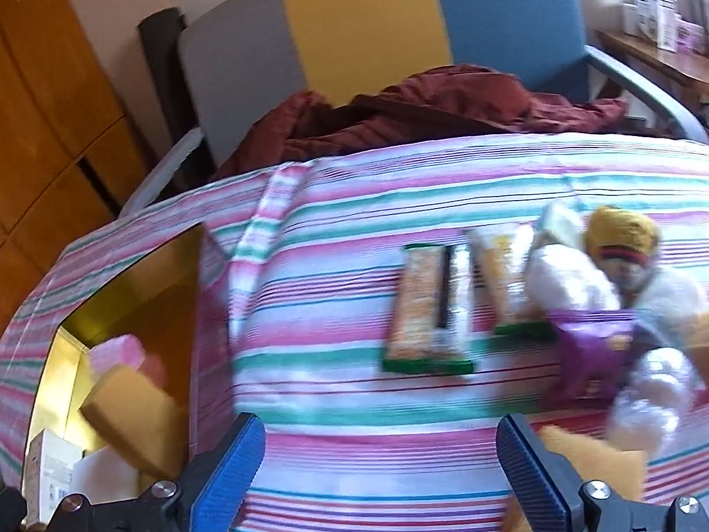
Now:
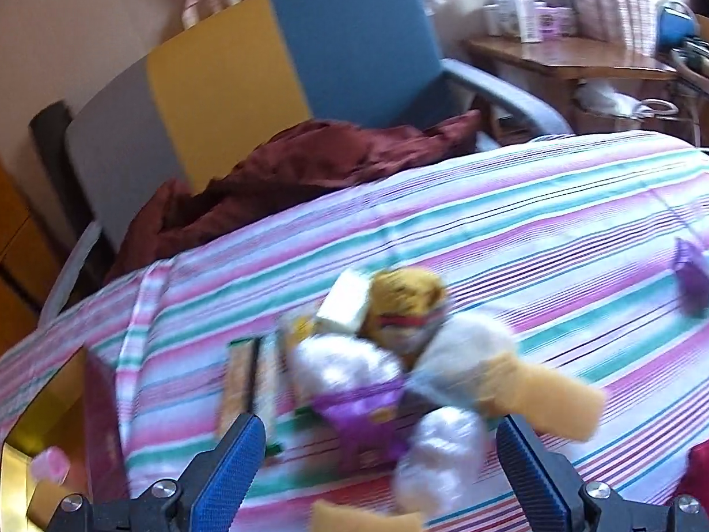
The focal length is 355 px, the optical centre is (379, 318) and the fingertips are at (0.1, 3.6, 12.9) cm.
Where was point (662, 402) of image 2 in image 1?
out of view
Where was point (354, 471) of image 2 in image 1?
[565, 403]
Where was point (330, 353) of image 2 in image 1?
[571, 266]
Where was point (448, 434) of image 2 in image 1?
[675, 373]
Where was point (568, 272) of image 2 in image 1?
out of view
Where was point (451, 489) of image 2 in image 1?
[671, 429]
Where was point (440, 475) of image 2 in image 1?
[664, 412]
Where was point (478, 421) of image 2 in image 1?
[693, 367]
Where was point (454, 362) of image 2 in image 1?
[674, 307]
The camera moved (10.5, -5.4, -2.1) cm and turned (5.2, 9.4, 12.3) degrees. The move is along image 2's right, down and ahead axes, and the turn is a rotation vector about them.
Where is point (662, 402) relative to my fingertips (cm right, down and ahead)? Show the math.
Same point in image 1: out of view, so can't triangulate
Depth by eye: about 19.3 cm
Right of the camera: about 20.7 cm
Down from the camera: about 6.1 cm
From the fingertips = (right, down, depth) - fingertips = (20.7, 6.1, 19.3) - (0.1, 3.6, 12.9) = (20.6, 2.5, 6.4) cm
Between the fingers? no
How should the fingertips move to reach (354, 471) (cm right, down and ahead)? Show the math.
Same point in image 1: (565, 403)
Lens distortion: too large to triangulate
Depth by eye: about 22.7 cm
Right of the camera: about -1.7 cm
Down from the camera: about 10.5 cm
From the fingertips = (right, down, depth) - fingertips = (-1.7, 10.5, 22.7) - (0.1, 3.6, 12.9) = (-1.8, 6.9, 9.8) cm
Between the fingers? no
